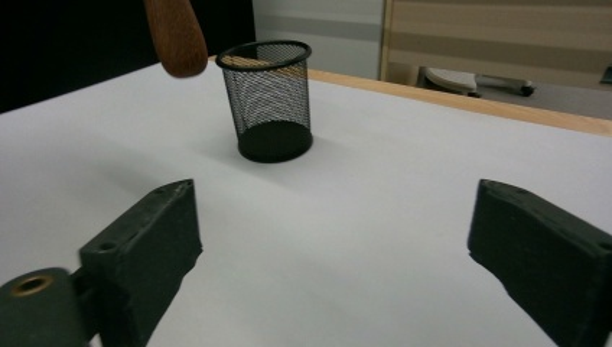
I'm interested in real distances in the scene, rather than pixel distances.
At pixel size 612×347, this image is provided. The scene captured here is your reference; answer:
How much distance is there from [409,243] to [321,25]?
1.529 meters

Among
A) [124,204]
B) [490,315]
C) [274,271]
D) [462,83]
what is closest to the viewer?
[490,315]

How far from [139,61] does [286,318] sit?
120.1 centimetres

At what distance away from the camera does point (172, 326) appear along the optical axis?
186mm

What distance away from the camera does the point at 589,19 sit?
1020mm

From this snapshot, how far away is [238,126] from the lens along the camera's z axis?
31.3 cm

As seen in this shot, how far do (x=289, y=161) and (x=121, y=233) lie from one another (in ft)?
0.849

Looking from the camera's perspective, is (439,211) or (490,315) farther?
(439,211)

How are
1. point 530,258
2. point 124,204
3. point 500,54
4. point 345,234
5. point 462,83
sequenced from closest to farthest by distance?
point 530,258
point 345,234
point 124,204
point 500,54
point 462,83

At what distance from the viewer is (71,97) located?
504 millimetres

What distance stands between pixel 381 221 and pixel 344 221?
2.9 centimetres

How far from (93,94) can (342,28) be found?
4.072 ft

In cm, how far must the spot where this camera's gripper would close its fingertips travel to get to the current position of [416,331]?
11.7

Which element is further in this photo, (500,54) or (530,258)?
(500,54)

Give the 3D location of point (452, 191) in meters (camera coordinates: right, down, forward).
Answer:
(0.127, 0.016, 0.270)

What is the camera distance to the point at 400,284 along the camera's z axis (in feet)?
0.658

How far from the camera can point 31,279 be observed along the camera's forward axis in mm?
57

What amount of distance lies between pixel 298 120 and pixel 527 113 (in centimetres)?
31.2

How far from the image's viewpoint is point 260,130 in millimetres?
305

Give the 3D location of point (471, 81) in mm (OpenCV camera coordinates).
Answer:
(940, -518, 1769)

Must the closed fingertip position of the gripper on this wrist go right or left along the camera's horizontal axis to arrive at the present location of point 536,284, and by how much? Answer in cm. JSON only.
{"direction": "right", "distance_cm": 4.6}

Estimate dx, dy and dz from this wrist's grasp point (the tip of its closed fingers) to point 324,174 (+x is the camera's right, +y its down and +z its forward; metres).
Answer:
(0.009, -0.005, 0.187)

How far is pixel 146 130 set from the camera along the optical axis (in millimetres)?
394

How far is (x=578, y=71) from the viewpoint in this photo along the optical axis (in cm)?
111.4

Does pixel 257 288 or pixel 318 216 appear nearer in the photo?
pixel 257 288

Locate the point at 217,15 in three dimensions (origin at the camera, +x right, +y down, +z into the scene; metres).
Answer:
(-0.407, -0.727, 1.439)

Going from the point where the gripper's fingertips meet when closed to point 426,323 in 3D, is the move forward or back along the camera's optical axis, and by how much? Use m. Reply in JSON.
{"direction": "forward", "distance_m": 0.067}
